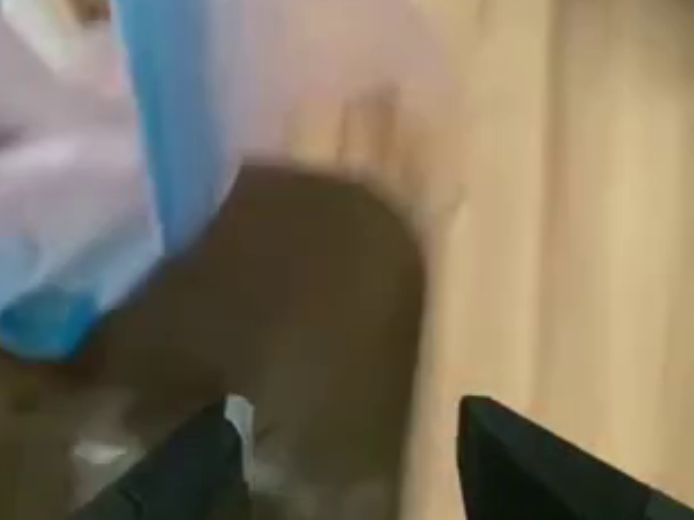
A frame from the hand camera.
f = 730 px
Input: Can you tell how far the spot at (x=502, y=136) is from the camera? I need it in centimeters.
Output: 44.8cm
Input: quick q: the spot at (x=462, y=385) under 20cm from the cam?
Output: no
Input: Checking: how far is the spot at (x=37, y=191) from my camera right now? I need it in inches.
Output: 5.8in
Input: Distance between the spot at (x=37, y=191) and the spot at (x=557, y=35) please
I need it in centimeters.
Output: 40.3cm
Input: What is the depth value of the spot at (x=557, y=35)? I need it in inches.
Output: 18.8in
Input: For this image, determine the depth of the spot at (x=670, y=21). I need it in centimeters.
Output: 49.0cm
